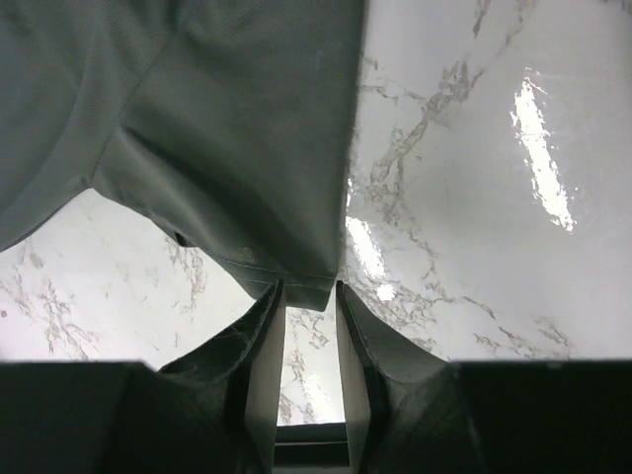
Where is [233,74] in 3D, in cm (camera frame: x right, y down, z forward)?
(-3.6, -7.4, 17.4)

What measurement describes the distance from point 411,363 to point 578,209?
4.67 inches

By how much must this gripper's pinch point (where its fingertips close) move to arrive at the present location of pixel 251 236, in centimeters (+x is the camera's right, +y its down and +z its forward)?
(-3.1, -2.1, 5.2)

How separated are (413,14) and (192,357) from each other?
14.1 cm

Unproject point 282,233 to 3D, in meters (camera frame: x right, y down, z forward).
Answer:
(-0.016, -0.002, 0.198)

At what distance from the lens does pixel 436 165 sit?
162 millimetres

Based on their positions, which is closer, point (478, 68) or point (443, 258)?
point (478, 68)

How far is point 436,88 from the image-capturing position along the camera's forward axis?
0.151m

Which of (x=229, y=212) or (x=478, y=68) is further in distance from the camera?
(x=229, y=212)

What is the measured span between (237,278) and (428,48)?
14.9 centimetres

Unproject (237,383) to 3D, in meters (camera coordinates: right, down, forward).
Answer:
(-0.012, 0.023, 0.061)

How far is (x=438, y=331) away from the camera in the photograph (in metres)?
0.191

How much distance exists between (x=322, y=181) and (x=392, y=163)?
3.3 cm

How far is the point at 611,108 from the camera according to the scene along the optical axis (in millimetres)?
134

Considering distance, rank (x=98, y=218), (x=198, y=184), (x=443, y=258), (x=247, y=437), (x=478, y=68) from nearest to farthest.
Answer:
(x=247, y=437) → (x=478, y=68) → (x=443, y=258) → (x=198, y=184) → (x=98, y=218)

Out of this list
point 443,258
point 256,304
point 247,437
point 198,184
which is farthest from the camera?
point 198,184

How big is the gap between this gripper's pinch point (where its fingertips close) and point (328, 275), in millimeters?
51

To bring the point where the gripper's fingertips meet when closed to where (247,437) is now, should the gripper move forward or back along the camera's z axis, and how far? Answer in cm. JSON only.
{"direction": "back", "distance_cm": 8.1}

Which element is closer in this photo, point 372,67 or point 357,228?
point 372,67

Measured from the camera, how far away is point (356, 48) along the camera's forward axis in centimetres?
15.4

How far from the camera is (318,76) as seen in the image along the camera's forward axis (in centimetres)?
16.3

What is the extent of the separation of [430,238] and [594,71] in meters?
0.084

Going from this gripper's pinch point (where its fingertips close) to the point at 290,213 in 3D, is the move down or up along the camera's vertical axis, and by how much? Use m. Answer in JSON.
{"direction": "up", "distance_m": 0.033}

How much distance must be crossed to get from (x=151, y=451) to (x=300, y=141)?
154 millimetres

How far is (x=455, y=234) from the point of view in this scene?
0.170 meters

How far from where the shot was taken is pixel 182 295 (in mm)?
247

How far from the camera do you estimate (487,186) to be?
0.518 feet
